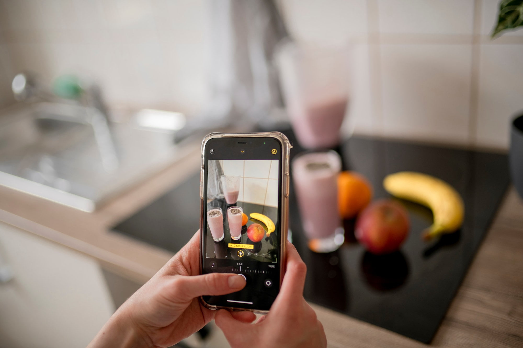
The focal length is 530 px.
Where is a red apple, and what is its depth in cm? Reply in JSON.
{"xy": [382, 226], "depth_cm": 67.0}
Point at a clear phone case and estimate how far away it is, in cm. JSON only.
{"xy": [283, 200], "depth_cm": 48.1}
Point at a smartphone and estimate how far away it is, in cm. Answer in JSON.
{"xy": [245, 214], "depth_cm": 47.5}
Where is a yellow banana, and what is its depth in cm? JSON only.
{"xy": [429, 198], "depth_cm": 75.5}
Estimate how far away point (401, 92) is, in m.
0.959
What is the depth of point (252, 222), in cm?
47.7
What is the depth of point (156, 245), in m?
0.765
